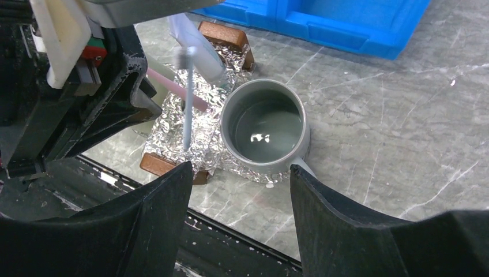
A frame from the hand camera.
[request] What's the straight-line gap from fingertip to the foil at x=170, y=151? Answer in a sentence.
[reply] The straight-line distance between the gripper tips and the foil at x=170, y=151 is 6.6 inches.
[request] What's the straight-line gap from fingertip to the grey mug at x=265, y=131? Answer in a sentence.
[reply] The straight-line distance between the gripper tips and the grey mug at x=265, y=131 is 7.7 inches.
